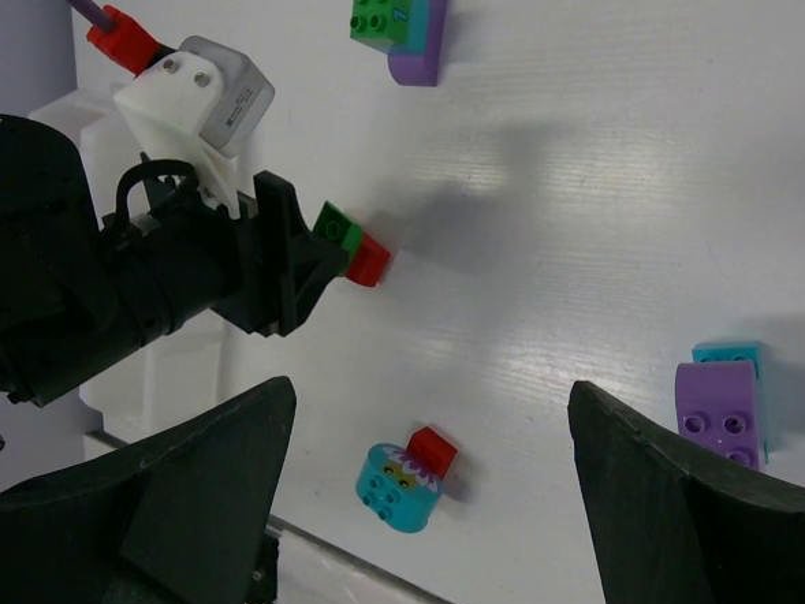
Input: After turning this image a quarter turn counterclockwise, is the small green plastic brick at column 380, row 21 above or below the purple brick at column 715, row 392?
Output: below
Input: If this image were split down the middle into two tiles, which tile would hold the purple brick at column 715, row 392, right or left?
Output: right
